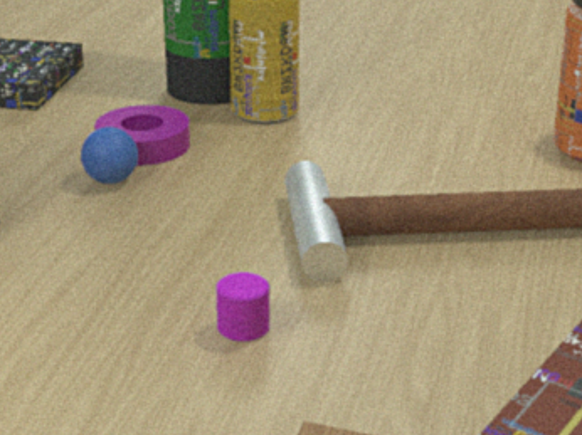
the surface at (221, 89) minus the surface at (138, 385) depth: 33.0 centimetres
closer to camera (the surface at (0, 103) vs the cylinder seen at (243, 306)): the cylinder seen at (243, 306)
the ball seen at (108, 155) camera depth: 76.8 centimetres
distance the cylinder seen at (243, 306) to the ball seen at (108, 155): 20.4 centimetres
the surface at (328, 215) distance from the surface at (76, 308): 16.1 centimetres
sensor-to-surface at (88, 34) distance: 108.2 centimetres
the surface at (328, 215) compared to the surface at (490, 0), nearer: the surface at (328, 215)
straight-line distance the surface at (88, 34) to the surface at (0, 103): 19.2 centimetres
